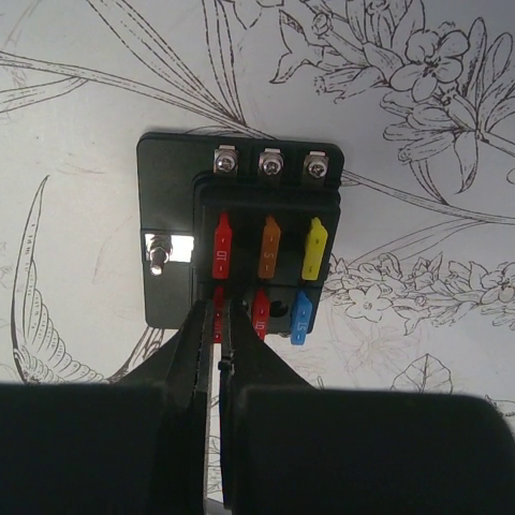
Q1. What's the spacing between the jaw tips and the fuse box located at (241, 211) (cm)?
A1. 3.8 cm.

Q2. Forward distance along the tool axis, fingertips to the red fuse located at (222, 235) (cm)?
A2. 0.9 cm.

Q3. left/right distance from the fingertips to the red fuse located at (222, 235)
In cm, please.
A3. Right 0.6 cm.

